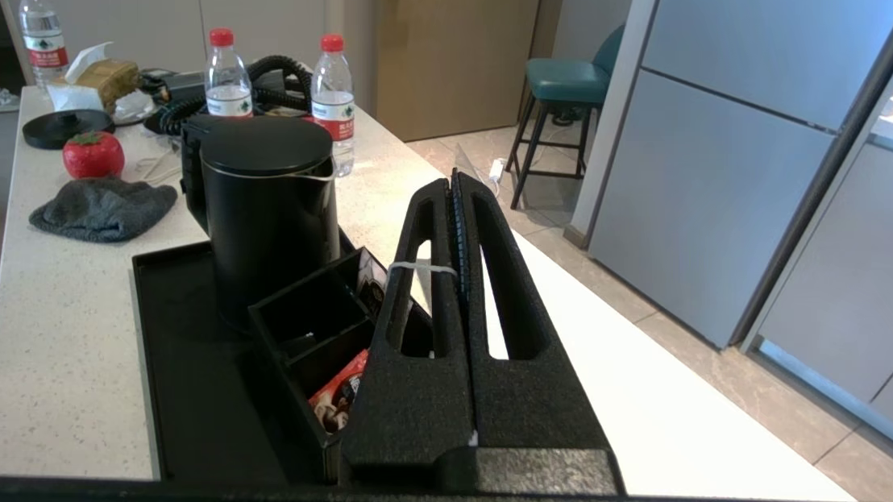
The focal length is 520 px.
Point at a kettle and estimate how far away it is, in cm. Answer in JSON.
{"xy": [268, 205], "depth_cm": 44.6}
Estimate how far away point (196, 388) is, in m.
0.457
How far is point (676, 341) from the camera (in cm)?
154.8
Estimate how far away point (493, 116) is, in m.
3.116
